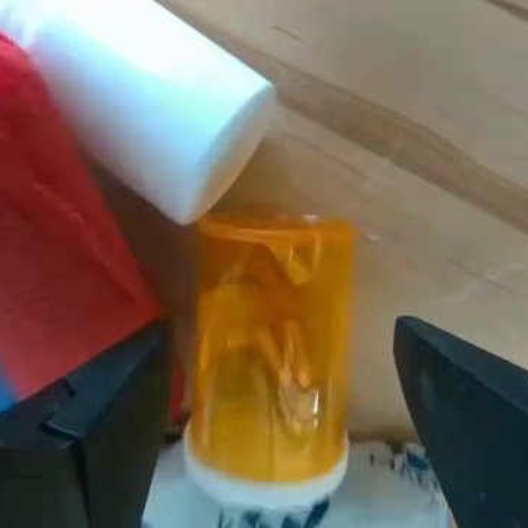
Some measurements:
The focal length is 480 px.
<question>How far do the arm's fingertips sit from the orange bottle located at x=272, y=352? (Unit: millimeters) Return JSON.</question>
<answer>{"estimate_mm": 8}</answer>
